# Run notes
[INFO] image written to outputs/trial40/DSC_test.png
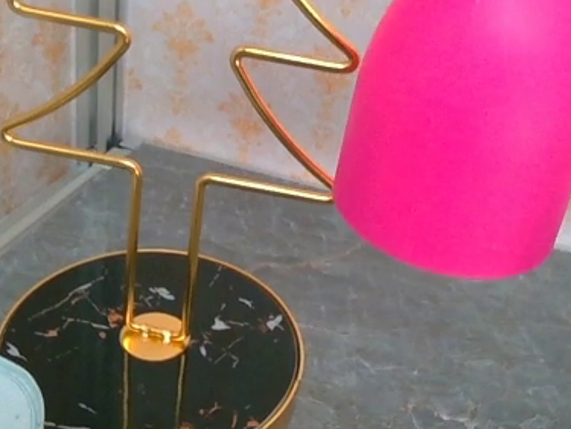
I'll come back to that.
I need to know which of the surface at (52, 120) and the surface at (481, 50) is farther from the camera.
The surface at (52, 120).
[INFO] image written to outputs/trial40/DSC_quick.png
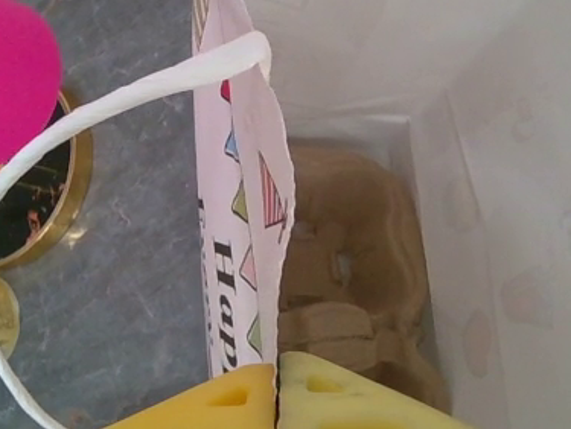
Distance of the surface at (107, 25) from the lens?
~44.2 centimetres.
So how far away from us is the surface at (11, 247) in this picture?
~41.8 centimetres.
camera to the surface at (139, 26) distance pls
~43.3 centimetres.
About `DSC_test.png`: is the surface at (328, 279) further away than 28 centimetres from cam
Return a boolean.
True
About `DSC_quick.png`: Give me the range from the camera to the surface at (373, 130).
~28.5 centimetres.
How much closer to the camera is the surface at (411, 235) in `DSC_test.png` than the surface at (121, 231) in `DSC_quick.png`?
22.4 centimetres.
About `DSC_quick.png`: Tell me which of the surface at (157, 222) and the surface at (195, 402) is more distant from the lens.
The surface at (157, 222).
